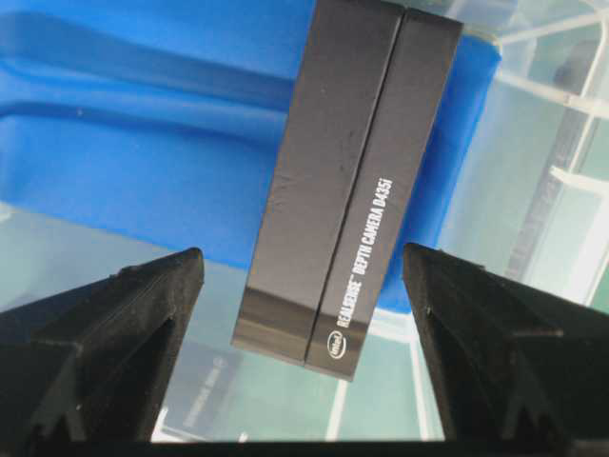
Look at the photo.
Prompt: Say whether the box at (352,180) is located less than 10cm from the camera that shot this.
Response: no

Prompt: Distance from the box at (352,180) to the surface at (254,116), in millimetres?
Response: around 106mm

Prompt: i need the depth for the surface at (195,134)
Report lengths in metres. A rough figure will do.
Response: around 0.33m

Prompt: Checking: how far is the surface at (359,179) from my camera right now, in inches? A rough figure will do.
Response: around 9in

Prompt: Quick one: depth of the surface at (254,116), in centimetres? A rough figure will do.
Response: around 32cm

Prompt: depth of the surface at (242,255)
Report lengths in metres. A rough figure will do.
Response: around 0.34m

